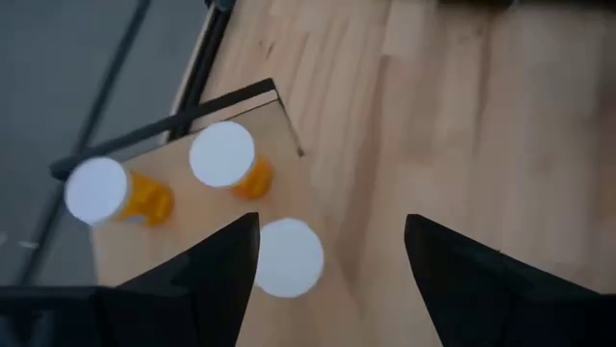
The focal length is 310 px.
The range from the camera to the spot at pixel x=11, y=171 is 149.0 cm.
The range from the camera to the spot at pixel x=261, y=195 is 26.0 cm.
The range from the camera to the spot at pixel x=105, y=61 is 160.1 cm.
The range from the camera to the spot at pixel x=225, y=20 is 49.0 cm.
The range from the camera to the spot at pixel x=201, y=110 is 25.1 cm.
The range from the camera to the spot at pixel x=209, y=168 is 20.2 cm.
